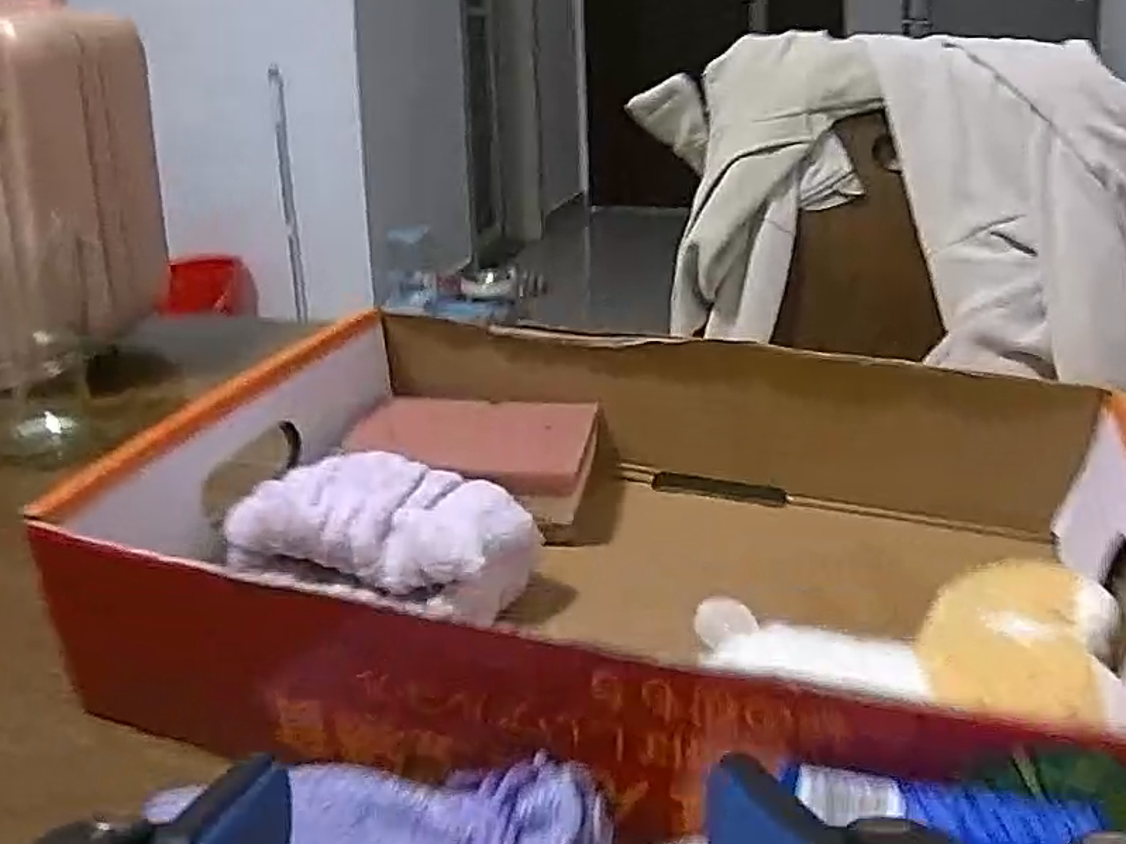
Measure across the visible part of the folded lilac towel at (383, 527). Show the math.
Real span ≈ 10.4 cm
Opposite edges: (245, 496), (538, 563)
Span in the image = sqrt((538 - 245)^2 + (563 - 496)^2) = 301 px
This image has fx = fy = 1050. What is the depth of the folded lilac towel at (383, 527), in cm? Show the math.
Distance = focal length * real span / span in the image = 1050 * 10.4 / 301 = 36.3 cm
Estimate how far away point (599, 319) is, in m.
3.185
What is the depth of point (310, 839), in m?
0.212
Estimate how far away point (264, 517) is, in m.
0.352
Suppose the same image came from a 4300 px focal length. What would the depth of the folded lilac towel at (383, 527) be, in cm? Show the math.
Distance = focal length * real span / span in the image = 4300 * 10.4 / 301 = 148.6 cm
